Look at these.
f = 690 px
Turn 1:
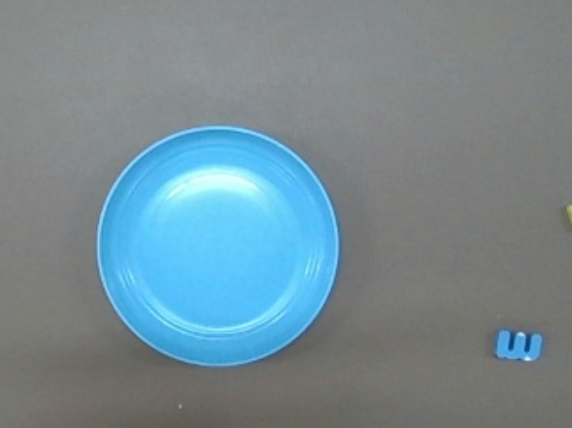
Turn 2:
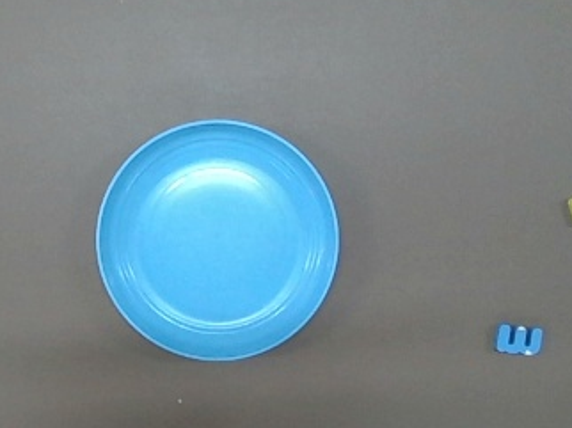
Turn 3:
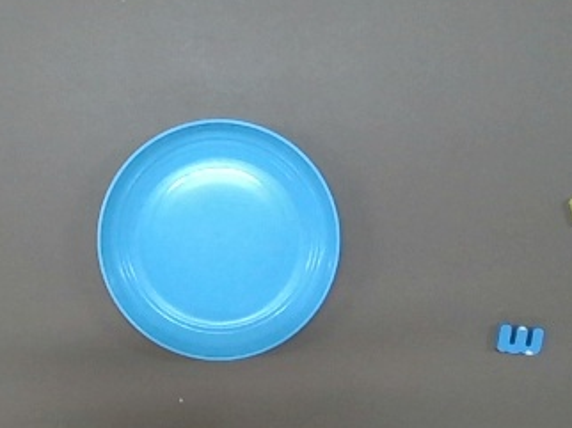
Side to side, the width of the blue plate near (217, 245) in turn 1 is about 19.8cm.
